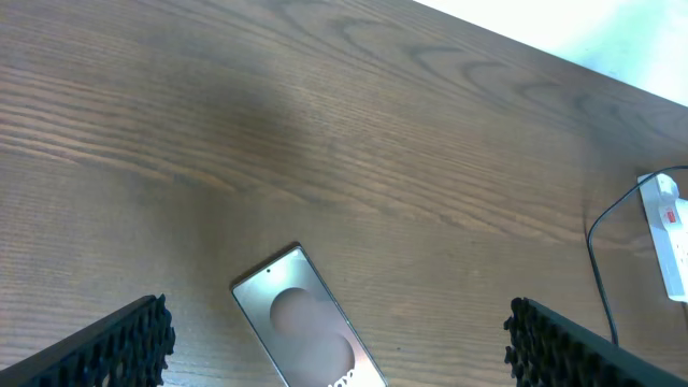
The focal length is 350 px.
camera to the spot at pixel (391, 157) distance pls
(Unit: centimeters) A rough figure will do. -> 43
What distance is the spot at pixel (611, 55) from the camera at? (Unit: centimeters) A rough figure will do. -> 63
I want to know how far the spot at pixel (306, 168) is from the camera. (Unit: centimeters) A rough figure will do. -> 39
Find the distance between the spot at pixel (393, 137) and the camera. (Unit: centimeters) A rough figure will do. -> 44
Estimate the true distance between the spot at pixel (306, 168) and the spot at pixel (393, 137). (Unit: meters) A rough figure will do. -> 0.13
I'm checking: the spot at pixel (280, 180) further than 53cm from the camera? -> No
